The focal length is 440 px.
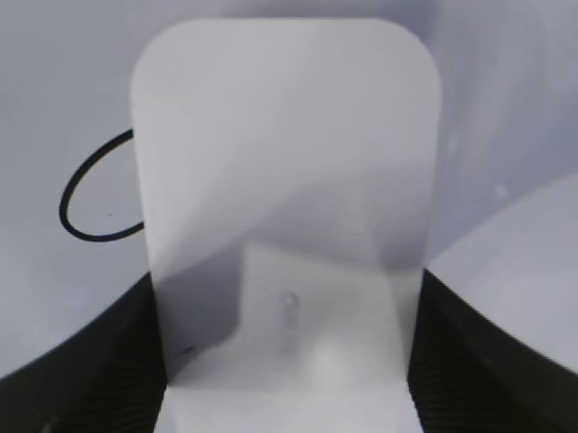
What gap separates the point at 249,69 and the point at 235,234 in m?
0.04

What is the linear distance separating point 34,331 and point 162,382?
96mm

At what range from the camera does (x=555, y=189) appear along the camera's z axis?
15.2 centimetres

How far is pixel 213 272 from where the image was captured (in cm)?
9.9

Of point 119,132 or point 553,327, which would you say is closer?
point 119,132

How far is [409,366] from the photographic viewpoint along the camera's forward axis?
108 mm

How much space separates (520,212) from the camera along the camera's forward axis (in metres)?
0.16

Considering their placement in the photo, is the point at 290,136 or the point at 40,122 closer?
the point at 290,136

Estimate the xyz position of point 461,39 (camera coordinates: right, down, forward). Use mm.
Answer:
(50, -47, 130)

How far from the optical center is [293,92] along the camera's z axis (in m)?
0.09

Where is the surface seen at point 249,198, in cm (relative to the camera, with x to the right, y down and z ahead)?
(-0.9, 0.0, 9.4)

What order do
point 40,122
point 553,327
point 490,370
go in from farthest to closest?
point 553,327 → point 40,122 → point 490,370

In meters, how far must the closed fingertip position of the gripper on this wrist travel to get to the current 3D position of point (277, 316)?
0.02

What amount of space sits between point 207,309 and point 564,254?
0.13m

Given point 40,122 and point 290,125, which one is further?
point 40,122

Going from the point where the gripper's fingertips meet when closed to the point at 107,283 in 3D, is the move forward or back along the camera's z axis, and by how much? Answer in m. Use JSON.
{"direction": "forward", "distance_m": 0.041}

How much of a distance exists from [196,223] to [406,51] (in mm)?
55

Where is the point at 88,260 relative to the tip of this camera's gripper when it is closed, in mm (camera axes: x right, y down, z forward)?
(-70, -4, 37)

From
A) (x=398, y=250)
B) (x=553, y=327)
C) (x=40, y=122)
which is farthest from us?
(x=553, y=327)

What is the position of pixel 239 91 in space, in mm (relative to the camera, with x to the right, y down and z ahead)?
(-10, -22, 88)

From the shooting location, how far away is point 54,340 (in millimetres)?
174

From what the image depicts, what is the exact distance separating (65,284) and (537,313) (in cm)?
18.0

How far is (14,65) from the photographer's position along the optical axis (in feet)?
0.42

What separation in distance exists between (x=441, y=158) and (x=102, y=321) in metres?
0.11

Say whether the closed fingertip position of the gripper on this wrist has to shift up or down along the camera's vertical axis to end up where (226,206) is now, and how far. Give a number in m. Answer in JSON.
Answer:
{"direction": "up", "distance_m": 0.024}

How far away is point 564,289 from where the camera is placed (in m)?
0.17

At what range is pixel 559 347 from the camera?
184 mm
